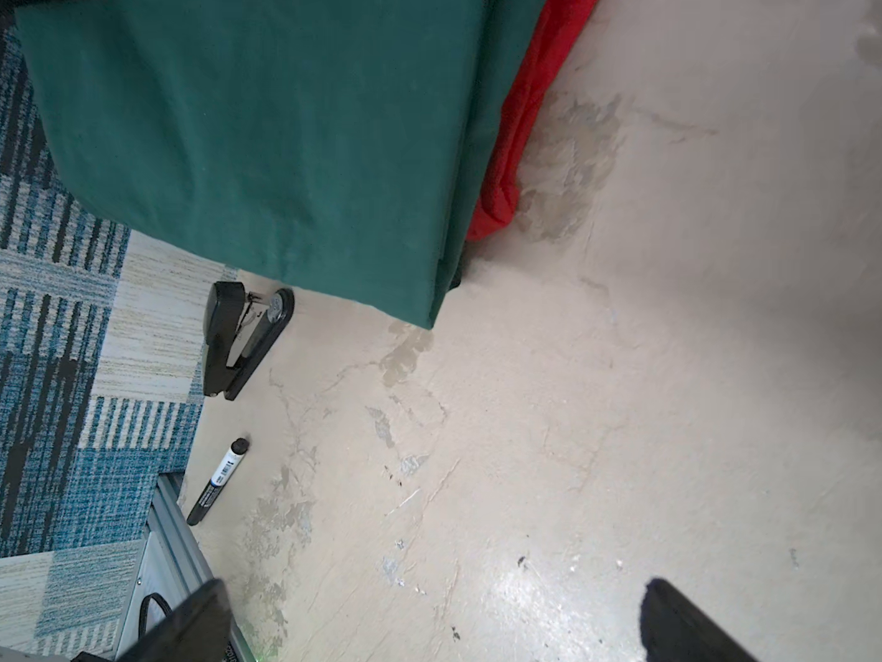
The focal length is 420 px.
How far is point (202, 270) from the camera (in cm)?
56.3
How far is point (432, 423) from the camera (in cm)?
28.6
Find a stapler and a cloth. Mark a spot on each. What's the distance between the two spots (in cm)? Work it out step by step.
Stapler: pixel (231, 302), depth ≈ 39.0 cm
Cloth: pixel (281, 133), depth ≈ 23.0 cm
Gap in the image plane ≈ 12.2 cm
Depth gap = 39.0 − 23.0 = 16.0 cm
Distance = √(gap in the image plane² + depth gap²) = √(12.2² + 16.0²) = 20.1 cm
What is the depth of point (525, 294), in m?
0.25
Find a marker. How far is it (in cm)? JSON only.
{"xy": [239, 444], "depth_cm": 44.2}
